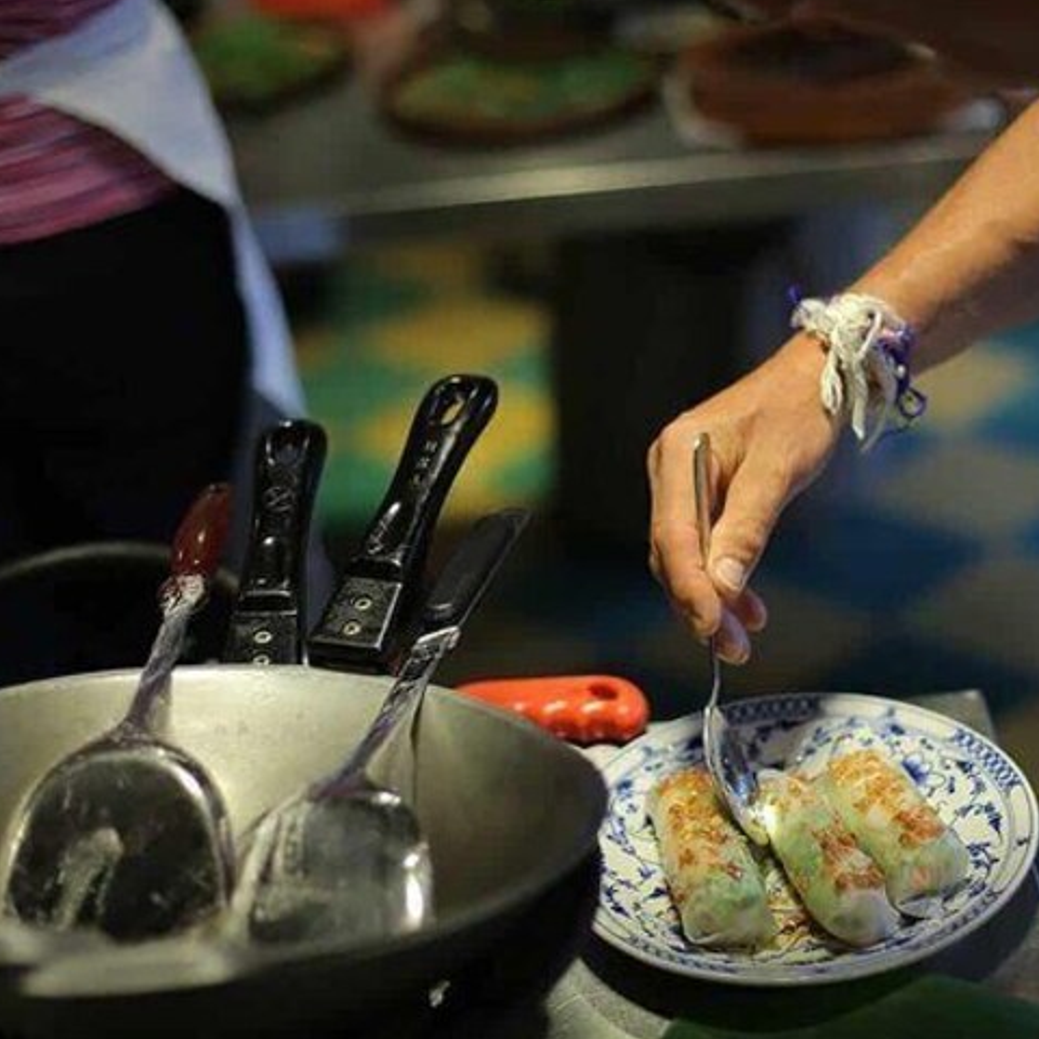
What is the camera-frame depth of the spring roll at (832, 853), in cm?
99.8
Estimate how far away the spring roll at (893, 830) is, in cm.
102.2
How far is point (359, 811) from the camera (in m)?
0.844
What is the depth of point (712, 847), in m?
1.020
